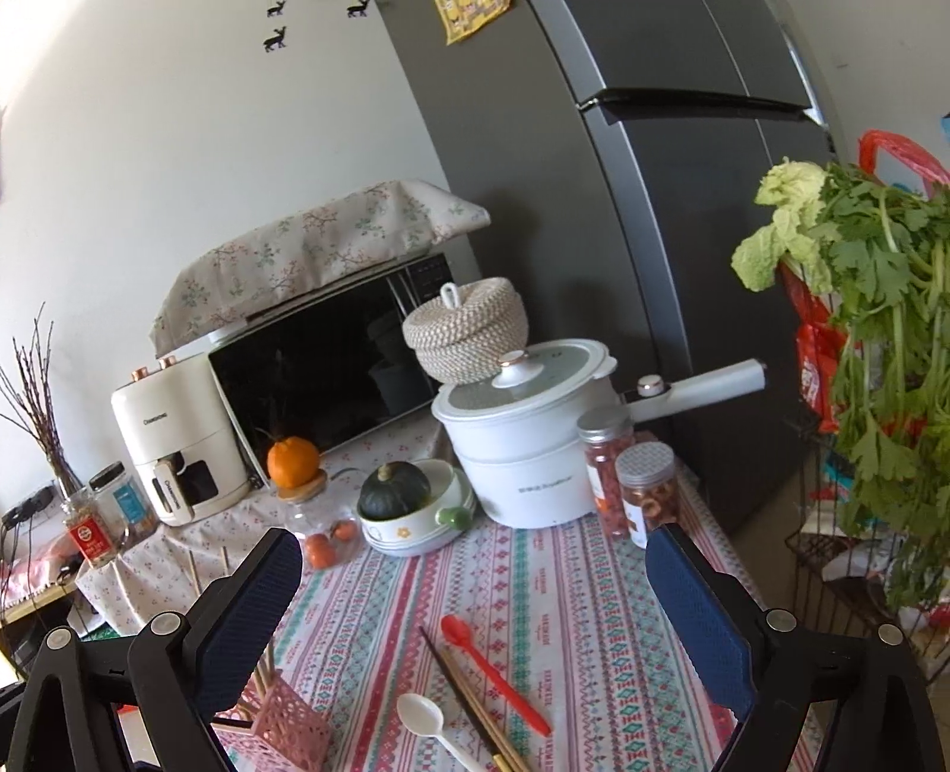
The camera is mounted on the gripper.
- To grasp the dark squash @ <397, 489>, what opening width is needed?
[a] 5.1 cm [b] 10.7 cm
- [b] 10.7 cm
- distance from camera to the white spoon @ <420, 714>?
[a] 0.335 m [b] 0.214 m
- [a] 0.335 m
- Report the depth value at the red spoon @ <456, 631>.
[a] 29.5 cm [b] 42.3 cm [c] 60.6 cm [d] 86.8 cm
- [b] 42.3 cm
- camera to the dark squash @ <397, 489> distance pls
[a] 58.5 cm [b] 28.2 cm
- [a] 58.5 cm
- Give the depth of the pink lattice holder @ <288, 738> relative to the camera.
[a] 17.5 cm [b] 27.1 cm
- [b] 27.1 cm
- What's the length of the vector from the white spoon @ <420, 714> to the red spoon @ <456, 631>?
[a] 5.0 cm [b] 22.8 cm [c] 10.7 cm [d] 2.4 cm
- [c] 10.7 cm
